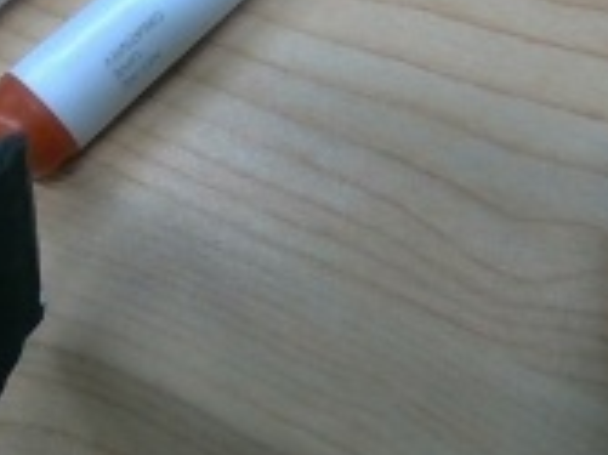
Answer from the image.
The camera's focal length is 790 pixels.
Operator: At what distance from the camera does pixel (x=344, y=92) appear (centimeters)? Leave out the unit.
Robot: 12.0
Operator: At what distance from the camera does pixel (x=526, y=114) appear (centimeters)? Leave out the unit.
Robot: 11.7
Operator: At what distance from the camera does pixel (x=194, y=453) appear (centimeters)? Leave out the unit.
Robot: 10.1
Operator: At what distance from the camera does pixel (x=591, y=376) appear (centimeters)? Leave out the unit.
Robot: 10.2
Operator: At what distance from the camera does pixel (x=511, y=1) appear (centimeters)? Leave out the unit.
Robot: 12.5
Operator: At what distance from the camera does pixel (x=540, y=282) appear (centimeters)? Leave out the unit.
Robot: 10.7
